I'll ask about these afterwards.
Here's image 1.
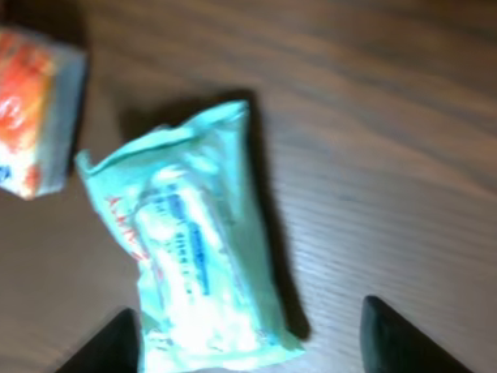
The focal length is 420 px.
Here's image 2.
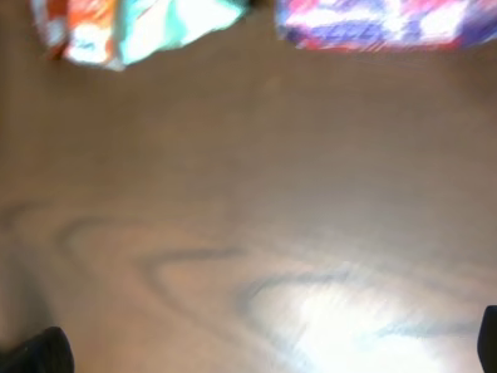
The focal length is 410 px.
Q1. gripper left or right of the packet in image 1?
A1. Right.

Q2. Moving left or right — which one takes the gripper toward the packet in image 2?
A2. Right.

